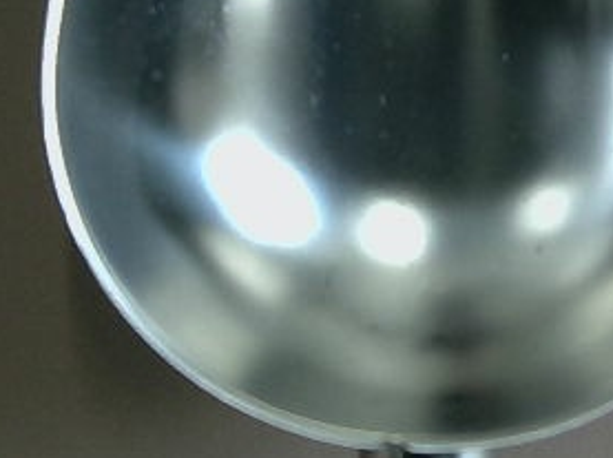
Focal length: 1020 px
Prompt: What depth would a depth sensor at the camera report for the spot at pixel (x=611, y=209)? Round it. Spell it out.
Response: Fifteen centimetres

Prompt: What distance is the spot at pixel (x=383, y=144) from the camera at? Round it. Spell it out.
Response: Fifteen centimetres

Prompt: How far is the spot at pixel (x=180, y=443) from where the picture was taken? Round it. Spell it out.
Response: Eighteen centimetres

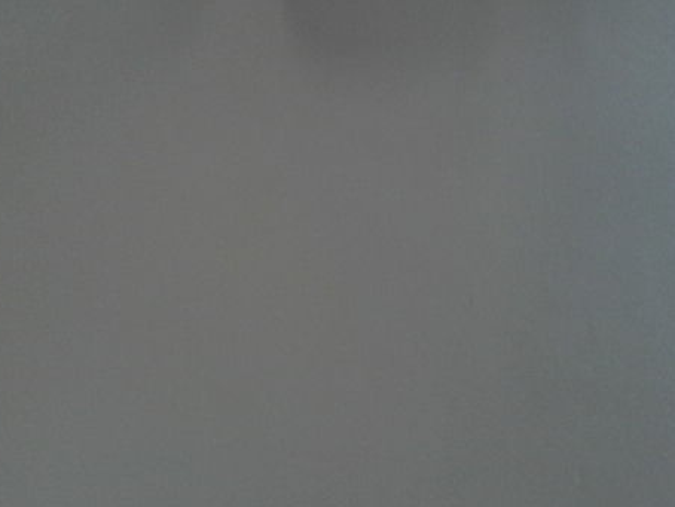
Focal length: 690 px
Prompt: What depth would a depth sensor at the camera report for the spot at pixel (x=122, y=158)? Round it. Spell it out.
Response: Thirty-nine centimetres

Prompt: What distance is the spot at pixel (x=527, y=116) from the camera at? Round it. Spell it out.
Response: Forty centimetres

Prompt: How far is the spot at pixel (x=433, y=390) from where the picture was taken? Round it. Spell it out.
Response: Thirty-nine centimetres

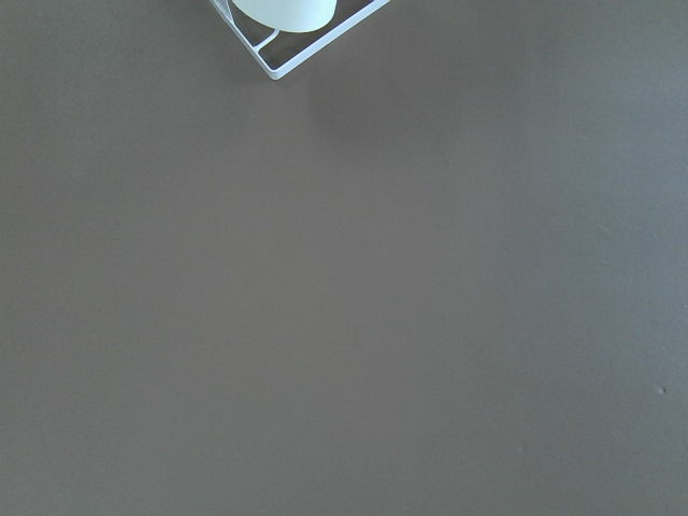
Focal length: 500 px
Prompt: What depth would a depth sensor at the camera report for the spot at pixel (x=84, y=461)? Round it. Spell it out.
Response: Thirty-seven centimetres

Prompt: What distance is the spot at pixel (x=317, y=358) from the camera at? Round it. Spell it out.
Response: Thirty-eight centimetres

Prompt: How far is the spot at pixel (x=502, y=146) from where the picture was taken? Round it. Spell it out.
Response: Forty-one centimetres

